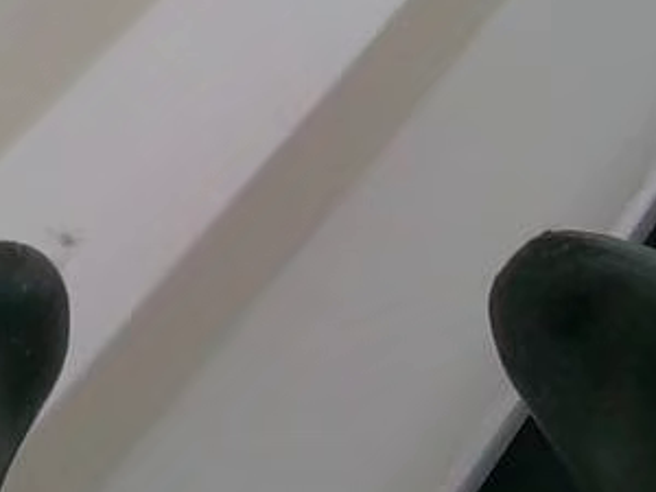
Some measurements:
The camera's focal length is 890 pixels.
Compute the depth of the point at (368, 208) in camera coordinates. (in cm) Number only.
18.1
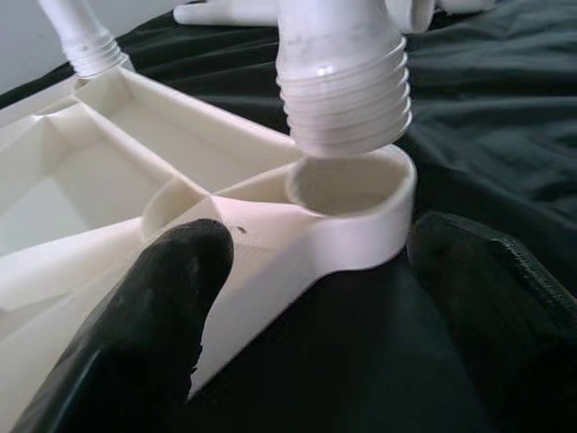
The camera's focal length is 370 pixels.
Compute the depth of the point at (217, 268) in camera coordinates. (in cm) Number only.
9.1
